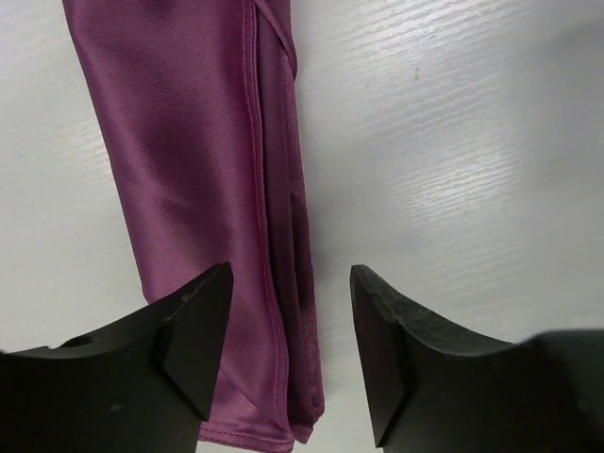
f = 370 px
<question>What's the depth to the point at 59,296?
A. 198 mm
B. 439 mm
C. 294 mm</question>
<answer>A</answer>
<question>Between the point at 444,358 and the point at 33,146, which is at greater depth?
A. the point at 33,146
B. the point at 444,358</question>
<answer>A</answer>
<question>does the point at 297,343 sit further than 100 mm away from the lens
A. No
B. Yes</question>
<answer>B</answer>
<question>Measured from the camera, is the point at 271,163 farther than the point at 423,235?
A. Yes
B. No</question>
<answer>B</answer>
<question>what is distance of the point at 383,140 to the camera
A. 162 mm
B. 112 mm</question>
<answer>A</answer>
